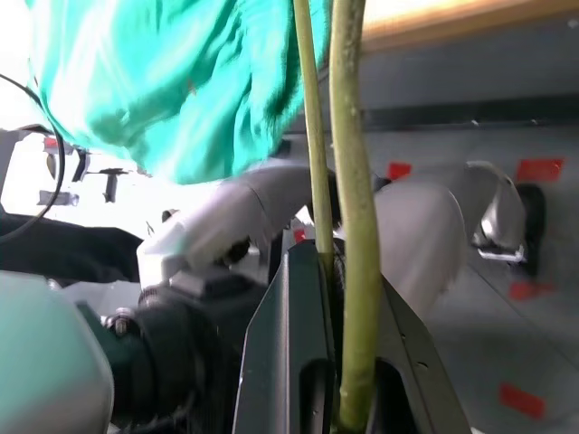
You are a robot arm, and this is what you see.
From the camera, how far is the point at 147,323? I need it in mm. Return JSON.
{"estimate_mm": 165}
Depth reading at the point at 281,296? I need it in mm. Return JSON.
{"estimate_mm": 74}
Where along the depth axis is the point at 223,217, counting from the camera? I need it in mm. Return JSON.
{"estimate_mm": 410}
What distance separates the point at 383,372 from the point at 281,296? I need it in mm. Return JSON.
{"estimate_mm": 24}
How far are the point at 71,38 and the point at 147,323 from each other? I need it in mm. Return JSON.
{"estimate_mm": 175}
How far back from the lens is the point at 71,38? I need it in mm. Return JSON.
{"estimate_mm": 211}
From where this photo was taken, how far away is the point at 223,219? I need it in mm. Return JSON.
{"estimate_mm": 409}
